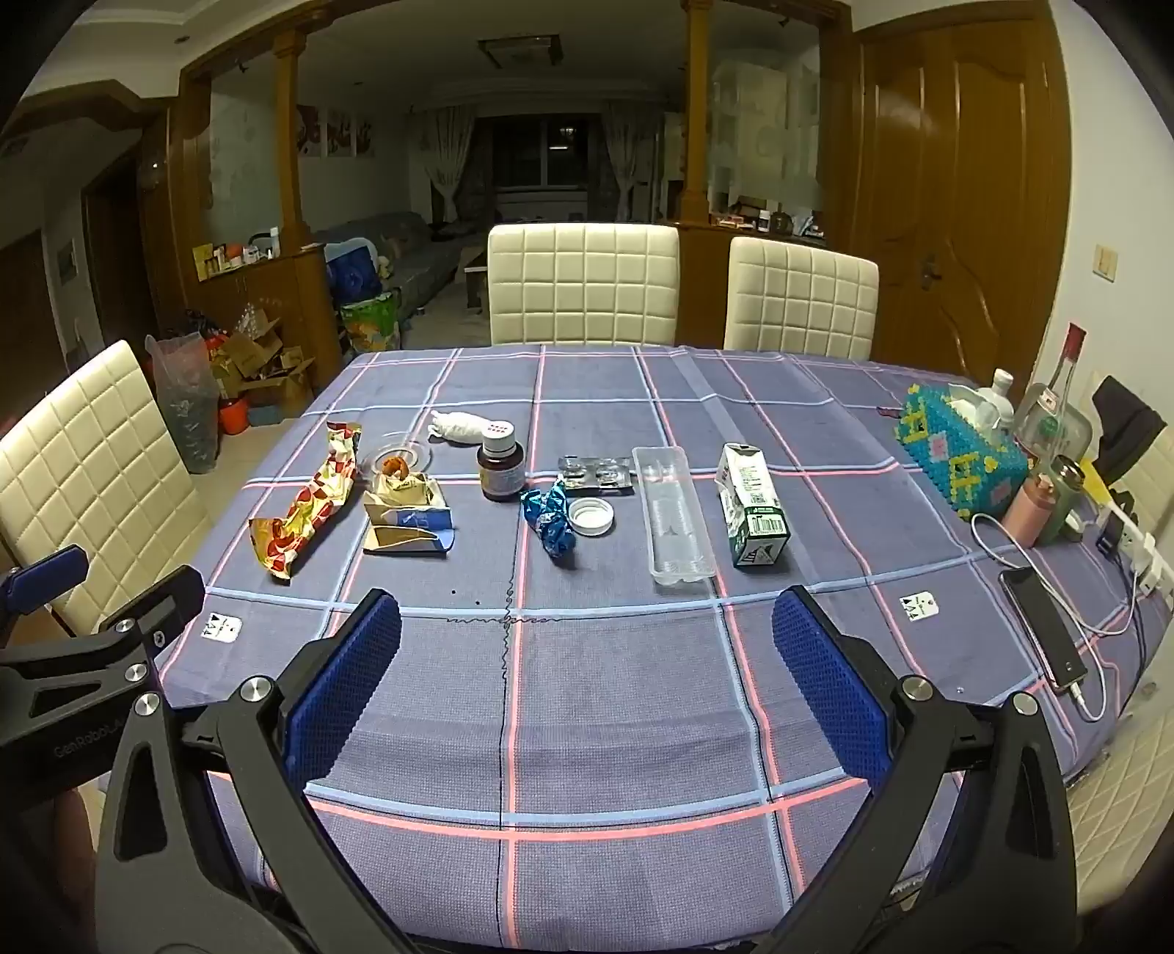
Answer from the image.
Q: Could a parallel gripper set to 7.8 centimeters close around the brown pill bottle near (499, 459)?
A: yes
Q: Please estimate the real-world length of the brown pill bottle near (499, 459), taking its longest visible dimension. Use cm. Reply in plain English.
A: My estimate is 7.6 centimeters.
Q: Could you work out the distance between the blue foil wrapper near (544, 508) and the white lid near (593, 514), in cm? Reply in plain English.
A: I'd say 5.3 centimeters.
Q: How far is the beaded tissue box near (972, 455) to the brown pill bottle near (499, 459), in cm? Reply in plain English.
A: About 53.5 centimeters, straight-line.
